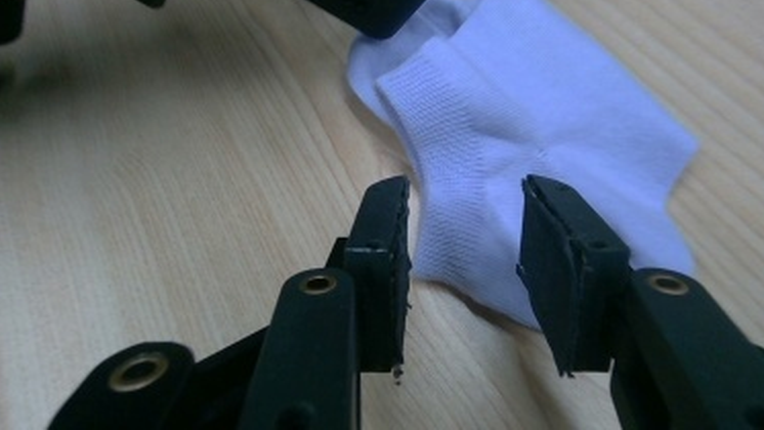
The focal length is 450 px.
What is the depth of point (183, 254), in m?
0.130
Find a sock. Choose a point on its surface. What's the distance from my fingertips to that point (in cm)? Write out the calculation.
Where the fingertips would meet: pixel (464, 209), depth: about 11.2 cm
Sock: pixel (504, 97), depth: about 12.9 cm
Ahead = object depth - fingertip depth = 12.9 - 11.2 = 1.7 cm
Right of the fingertips: about 1.3 cm
Down from the fingertips: about -3.2 cm
Total distance = sqrt(ahead^2 + right^2 + down^2) = sqrt(1.7^2 + 1.3^2 + (-3.2)^2) = 3.8 cm
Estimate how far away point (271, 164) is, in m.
0.144
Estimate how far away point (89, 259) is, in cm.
13.1
